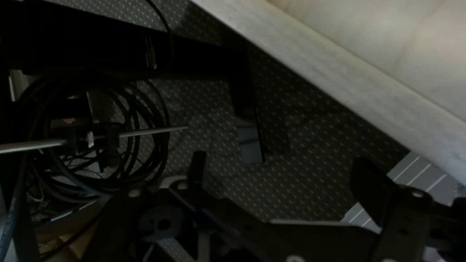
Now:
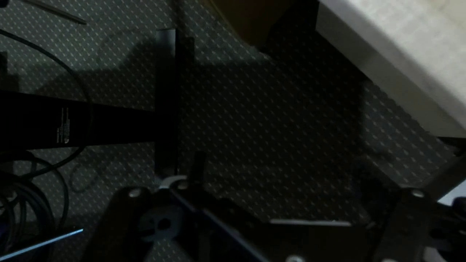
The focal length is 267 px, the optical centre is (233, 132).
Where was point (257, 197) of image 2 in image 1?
[345, 119]
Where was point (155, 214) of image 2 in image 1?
on the gripper
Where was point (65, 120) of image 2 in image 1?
[149, 46]
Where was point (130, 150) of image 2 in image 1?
[207, 101]
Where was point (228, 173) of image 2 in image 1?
[308, 101]
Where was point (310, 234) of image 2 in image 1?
on the gripper
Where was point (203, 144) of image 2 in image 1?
[276, 77]
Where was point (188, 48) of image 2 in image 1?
out of view
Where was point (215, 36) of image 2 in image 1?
out of view
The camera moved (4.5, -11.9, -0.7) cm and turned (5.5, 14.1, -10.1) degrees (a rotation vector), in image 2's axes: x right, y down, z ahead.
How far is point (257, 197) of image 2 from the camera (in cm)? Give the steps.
In image 1: (345, 119)
Lens distortion: small
Without the rotation = (345, 119) rotated by (-5.5, -14.1, 10.1) degrees = (272, 158)
Disparity in y = 158 - 197 = -39 px
Pixels from centre = 158 - 132 = 26 px
Depth = (focal length * move down - pixels from centre * move ahead) / disparity = (267 * (-11.9) - 26 * (-0.7)) / (-39) = (-3177.3 - (-18.2)) / (-39) = -3159.1 / (-39) = 81.0 cm
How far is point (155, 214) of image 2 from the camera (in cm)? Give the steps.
In image 1: it moves with the camera, so can't triangulate
Depth: about 11.0 cm
